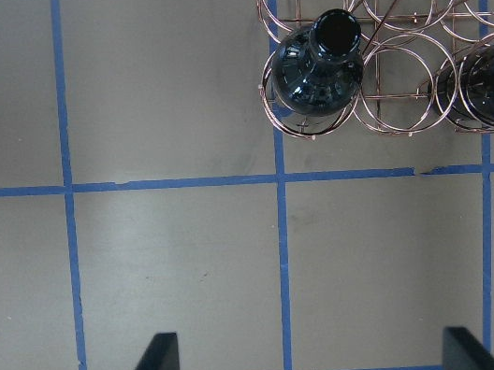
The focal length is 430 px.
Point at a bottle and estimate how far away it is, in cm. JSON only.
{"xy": [317, 61], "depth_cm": 25.6}
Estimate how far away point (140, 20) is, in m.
0.482
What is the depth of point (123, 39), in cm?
48.4
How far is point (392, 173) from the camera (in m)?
0.499
